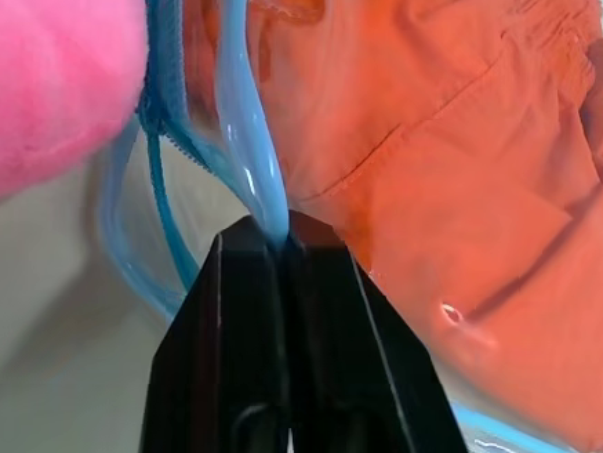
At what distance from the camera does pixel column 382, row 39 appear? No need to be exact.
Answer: 161 mm, roughly.
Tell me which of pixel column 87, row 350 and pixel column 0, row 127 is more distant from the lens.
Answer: Pixel column 87, row 350 lies farther out.
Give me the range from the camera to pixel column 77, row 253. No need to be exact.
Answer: 121 mm.
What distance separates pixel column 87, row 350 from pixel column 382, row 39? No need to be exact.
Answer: That's roughly 117 mm.
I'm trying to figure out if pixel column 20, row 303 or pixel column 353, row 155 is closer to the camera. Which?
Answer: Going with pixel column 20, row 303.
